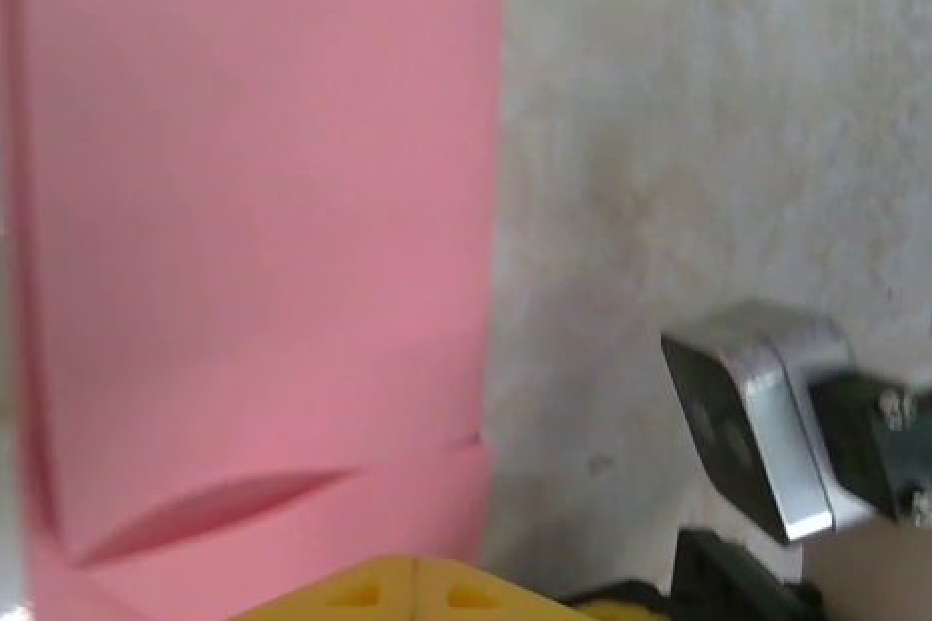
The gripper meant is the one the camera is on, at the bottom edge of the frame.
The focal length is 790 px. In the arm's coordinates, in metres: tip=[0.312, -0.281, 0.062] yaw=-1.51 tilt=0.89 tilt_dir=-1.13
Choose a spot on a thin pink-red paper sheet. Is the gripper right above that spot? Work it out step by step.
Thin pink-red paper sheet: pixel (249, 73)
Going straight down, the gripper lands at: (191, 494)
Gap right in the picture ≈ 0.013 m
Gap up in the picture ≈ 0.065 m
Picture right, in the arm's axes = (cos(yaw), sin(yaw)) = (cos(-1.51), sin(-1.51)) = (0.061, -0.998)
Picture up, in the arm's axes = (-sin(yaw), cos(yaw)) = (0.998, 0.061)
Move = gap right × picture right + gap up × picture up = 0.013 × (0.061, -0.998) + 0.065 × (0.998, 0.061) = (0.066, -0.009) m
Goal = tip + move = (0.312, -0.281) + (0.066, -0.009) = (0.378, -0.290) m
Distance to move = √(0.066² + (-0.009)²) = 0.067 m
Lined up (within 0.02 m)? 0.067 ≥ 0.02, so no
